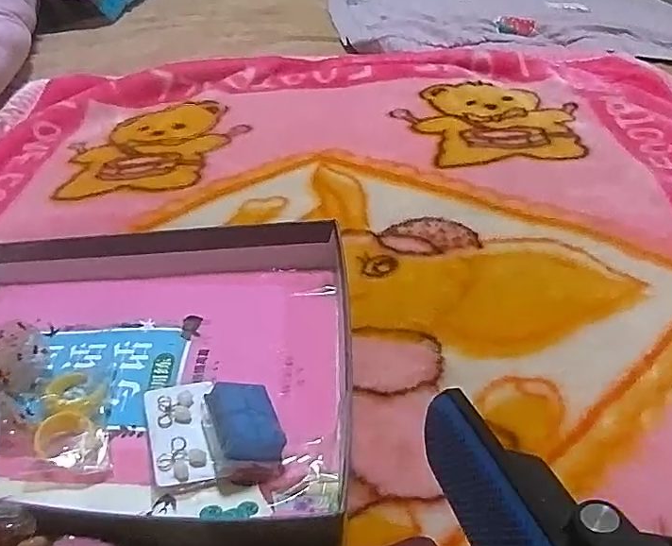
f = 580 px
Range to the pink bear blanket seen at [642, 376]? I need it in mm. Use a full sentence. In this image, the depth of the pink bear blanket seen at [642, 376] is roughly 320 millimeters.
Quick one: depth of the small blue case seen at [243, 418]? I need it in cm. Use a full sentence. The camera sees the small blue case seen at [243, 418] at a depth of 27.6 centimeters.
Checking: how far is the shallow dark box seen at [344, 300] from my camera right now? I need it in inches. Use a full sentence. From the viewpoint of this photo, the shallow dark box seen at [344, 300] is 13.4 inches away.
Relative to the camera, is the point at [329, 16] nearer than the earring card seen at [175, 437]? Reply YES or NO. NO.
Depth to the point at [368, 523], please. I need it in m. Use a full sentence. The camera is separated from the point at [368, 523] by 0.265 meters.
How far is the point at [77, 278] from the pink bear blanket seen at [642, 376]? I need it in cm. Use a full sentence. distance from the point at [77, 278] to the pink bear blanket seen at [642, 376] is roughly 40.9 centimeters
